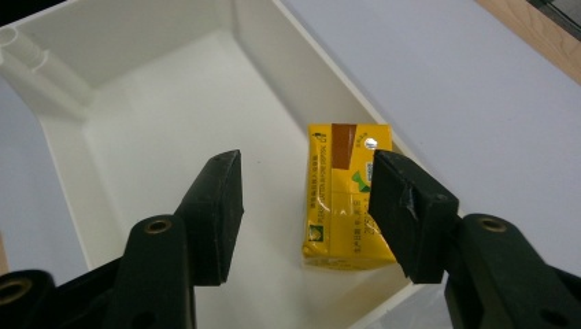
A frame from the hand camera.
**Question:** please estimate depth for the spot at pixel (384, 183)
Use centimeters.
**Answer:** 9.3 centimeters.

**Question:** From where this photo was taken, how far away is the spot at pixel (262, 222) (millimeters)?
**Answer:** 233 millimeters.

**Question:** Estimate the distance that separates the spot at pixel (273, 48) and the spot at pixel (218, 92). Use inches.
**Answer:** 2.7 inches.

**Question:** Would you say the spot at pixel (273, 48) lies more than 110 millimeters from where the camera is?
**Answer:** Yep.

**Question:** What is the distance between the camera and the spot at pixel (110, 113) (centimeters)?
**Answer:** 27.7 centimeters.

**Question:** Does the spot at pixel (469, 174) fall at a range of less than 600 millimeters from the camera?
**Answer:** Yep.

